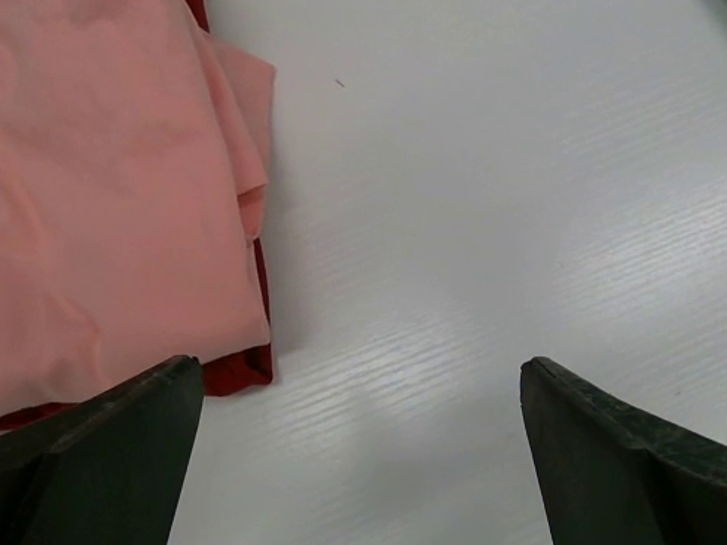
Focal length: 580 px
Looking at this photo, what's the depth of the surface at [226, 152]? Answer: Looks like 25.1 cm.
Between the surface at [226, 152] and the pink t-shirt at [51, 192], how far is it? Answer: It comes to 8.7 cm.
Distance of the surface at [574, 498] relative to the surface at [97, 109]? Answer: Somewhere around 24.5 cm.
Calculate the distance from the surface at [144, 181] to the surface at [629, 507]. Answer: It's about 22.7 cm.
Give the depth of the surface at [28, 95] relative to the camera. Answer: I'd say 27.0 cm.
